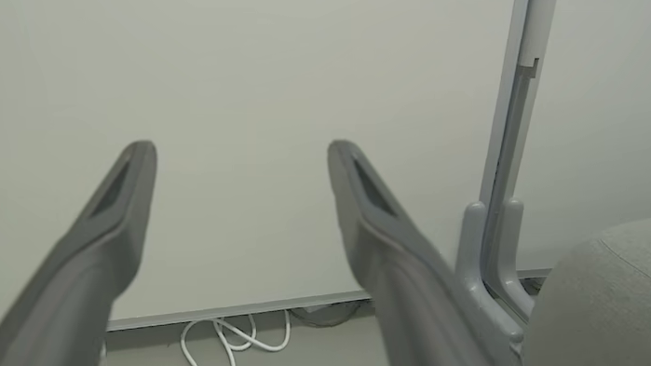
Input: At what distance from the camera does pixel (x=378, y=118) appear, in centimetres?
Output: That's 76.2 centimetres.
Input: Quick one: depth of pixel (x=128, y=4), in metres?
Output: Roughly 0.562 metres from the viewpoint.
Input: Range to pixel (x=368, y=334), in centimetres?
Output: Roughly 92.0 centimetres from the viewpoint.
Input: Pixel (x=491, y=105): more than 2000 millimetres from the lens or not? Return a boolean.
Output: false
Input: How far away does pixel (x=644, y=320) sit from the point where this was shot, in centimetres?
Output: It's 53.3 centimetres away.
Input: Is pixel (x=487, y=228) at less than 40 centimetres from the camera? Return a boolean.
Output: false
